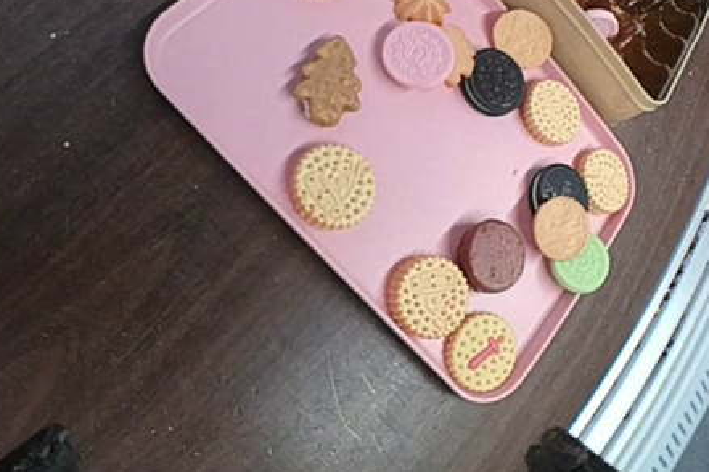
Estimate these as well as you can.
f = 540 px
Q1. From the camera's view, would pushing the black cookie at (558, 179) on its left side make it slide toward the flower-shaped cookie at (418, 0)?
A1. no

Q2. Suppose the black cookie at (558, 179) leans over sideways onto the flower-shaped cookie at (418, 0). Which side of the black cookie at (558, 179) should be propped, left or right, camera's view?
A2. left

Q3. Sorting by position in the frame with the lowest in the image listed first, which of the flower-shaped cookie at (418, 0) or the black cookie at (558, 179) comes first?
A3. the black cookie

